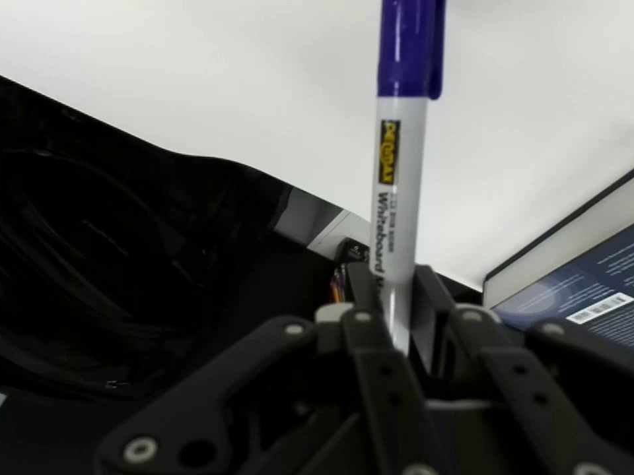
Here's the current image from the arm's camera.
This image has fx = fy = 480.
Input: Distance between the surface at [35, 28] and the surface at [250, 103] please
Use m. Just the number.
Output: 0.174
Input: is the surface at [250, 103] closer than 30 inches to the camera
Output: Yes.
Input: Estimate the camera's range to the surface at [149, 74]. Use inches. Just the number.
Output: 14.8
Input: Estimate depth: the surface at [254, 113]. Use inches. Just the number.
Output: 15.0
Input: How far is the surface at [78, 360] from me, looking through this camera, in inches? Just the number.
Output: 18.5
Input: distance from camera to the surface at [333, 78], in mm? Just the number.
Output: 336
